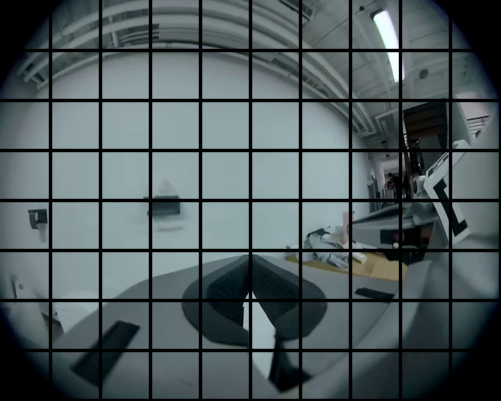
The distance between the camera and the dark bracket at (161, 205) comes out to 0.56 m.
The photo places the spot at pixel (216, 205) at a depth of 0.70 m.
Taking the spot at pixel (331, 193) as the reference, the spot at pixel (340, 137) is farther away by 0.30 m.
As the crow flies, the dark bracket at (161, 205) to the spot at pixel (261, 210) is 0.63 m.
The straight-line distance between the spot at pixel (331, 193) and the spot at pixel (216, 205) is 1.31 m.
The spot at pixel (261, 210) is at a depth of 0.83 m.
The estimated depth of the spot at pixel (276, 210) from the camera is 0.88 m.
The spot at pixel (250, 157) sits 0.81 m from the camera.
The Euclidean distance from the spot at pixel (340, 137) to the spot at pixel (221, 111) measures 1.95 m.
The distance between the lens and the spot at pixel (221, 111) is 0.73 m.
